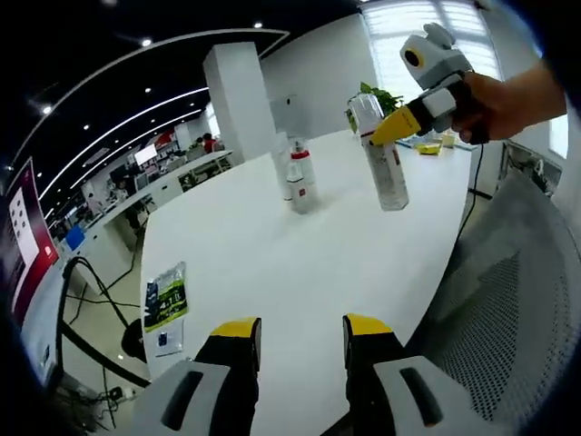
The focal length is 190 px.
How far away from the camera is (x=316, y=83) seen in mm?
2378

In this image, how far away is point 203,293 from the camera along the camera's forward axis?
29.5 centimetres

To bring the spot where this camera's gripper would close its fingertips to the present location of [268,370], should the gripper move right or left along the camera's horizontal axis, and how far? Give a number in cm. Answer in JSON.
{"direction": "left", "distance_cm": 3.3}

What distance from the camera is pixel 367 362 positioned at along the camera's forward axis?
61 millimetres

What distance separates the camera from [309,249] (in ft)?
1.109

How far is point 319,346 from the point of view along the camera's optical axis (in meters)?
0.191

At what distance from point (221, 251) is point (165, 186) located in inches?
81.63

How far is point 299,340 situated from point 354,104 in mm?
266

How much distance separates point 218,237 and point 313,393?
396 mm

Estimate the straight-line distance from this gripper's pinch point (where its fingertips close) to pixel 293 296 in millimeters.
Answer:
143

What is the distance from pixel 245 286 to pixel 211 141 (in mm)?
4538

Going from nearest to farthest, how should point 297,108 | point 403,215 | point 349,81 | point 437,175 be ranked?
point 403,215 → point 437,175 → point 349,81 → point 297,108

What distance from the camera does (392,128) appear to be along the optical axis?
13.6 centimetres

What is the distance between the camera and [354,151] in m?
0.843

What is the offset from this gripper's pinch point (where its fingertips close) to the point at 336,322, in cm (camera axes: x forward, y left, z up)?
(8.9, -4.8, -6.2)

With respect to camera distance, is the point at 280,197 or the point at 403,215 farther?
the point at 280,197

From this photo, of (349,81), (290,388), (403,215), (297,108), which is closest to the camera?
(290,388)

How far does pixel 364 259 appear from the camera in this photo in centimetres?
28.8

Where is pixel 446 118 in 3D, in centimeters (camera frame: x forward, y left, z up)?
(12.2, -14.3, 10.9)

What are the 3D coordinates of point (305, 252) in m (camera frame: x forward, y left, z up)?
(0.331, -0.010, -0.040)

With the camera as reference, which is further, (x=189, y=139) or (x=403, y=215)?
(x=189, y=139)

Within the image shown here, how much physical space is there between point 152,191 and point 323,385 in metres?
2.419

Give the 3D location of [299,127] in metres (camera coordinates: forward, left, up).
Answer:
(3.095, 0.008, 1.835)

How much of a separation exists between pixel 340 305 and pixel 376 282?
0.061 meters

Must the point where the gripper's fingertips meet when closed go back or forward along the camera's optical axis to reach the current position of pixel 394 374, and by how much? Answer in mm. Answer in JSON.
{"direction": "back", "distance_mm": 76}

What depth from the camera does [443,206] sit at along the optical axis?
0.347 m
